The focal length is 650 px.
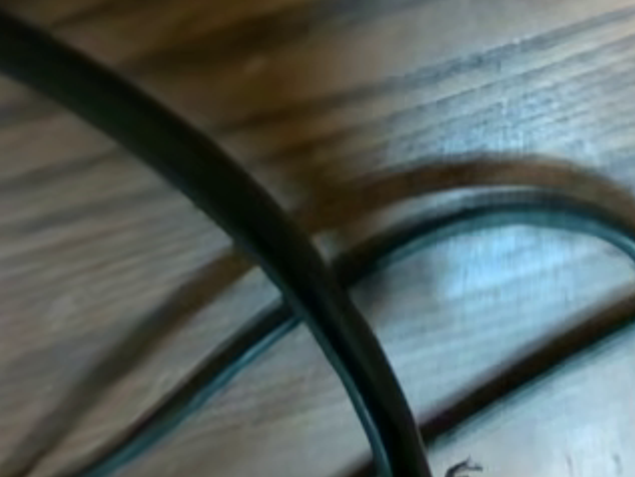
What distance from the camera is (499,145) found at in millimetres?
84

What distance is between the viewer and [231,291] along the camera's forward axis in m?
0.100

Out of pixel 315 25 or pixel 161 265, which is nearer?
pixel 315 25

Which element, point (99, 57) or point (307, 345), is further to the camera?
point (307, 345)

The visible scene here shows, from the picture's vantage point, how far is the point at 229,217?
0.084m

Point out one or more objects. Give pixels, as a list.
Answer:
- black cable [277,245]

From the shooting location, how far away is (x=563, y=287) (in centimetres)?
9.9

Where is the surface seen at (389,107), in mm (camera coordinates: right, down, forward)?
(9, -16, 81)

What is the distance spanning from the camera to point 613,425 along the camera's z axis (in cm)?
12.1

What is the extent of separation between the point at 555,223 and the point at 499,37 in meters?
0.029

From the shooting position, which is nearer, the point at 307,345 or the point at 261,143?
the point at 261,143

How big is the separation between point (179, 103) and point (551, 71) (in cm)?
4.5

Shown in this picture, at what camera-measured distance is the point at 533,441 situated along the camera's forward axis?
0.407ft

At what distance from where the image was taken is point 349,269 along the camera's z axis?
0.097 meters

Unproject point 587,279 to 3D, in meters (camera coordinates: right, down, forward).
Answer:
(0.043, 0.006, 0.098)

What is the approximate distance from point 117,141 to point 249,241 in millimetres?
19

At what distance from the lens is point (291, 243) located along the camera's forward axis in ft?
0.280
